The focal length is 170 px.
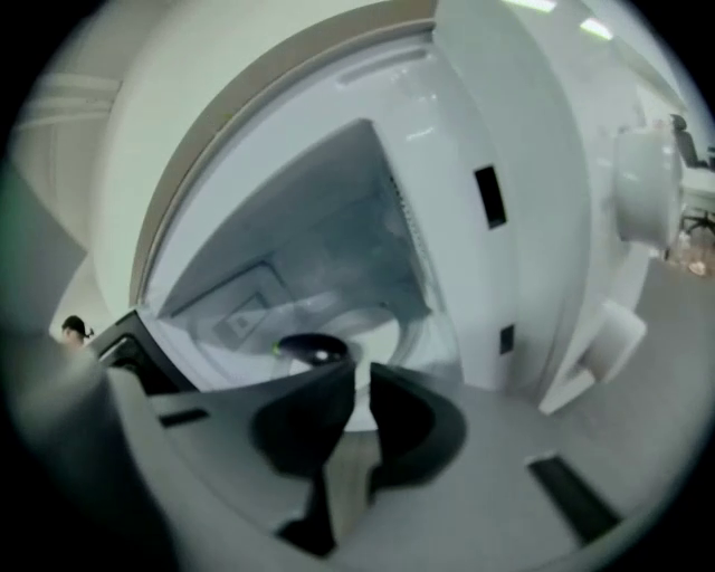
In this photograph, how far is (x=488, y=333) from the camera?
2.68 inches

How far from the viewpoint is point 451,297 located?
0.064m

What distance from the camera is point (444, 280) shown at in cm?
6.2

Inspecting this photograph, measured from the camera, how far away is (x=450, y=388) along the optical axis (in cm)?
6.3

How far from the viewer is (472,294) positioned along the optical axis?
0.203 feet

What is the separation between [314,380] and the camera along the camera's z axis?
0.070 metres

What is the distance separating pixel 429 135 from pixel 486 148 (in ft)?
0.066

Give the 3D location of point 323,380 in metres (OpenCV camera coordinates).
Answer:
(-0.018, 0.048, 0.074)

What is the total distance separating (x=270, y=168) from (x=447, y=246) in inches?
2.95

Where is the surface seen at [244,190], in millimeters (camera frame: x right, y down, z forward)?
(-51, -41, 60)

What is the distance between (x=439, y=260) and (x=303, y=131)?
70mm

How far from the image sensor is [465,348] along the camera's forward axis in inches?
2.89

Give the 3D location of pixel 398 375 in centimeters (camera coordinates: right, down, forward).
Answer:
(2.0, 4.9, 8.1)

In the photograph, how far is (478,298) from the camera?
2.43 inches

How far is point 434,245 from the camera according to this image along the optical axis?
5.7cm
